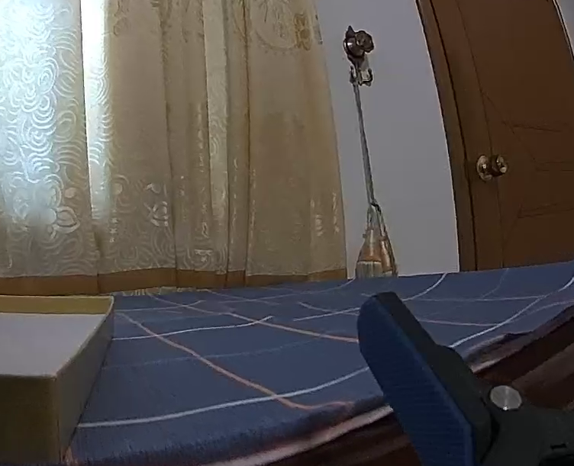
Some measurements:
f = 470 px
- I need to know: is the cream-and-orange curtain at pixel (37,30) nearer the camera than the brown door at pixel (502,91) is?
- yes
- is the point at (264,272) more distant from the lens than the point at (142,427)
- yes
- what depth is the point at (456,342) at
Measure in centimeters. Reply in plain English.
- That's 26.3 cm.
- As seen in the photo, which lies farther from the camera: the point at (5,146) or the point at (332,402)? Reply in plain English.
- The point at (5,146), by depth.
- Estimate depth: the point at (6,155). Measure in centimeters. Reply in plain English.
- Maybe 57.0 cm.
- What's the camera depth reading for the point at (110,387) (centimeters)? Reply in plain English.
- Roughly 20.6 cm from the viewpoint.
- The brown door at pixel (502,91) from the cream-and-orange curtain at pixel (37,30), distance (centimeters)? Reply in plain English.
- I get 117.1 cm.
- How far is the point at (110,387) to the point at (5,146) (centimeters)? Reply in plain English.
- I get 51.7 cm.
